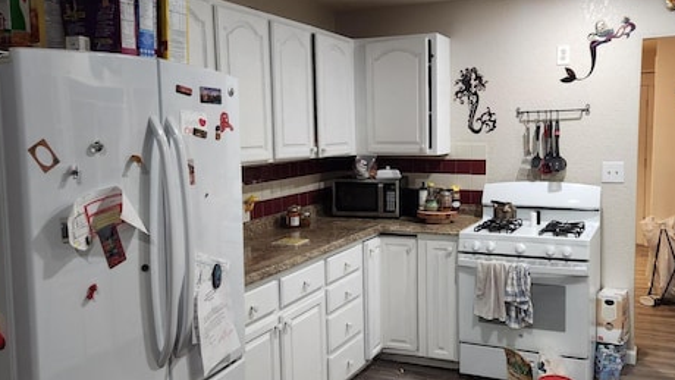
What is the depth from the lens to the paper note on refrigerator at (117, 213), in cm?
153.2
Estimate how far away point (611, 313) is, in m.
3.445
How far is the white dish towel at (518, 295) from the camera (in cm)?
318.0
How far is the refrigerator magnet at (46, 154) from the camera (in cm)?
141.9
